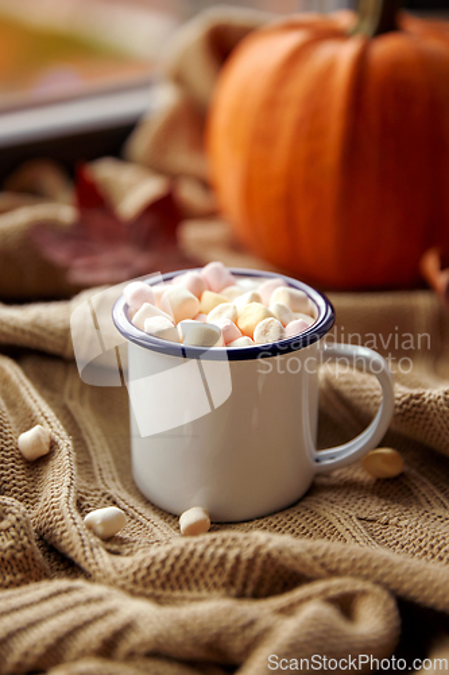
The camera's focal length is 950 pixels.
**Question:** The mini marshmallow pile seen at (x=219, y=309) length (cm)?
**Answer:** 7.5

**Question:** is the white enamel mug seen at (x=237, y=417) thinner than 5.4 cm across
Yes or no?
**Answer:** No

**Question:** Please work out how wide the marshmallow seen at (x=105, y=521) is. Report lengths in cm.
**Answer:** 1.1

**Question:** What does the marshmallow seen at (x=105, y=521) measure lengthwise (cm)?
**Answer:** 1.6

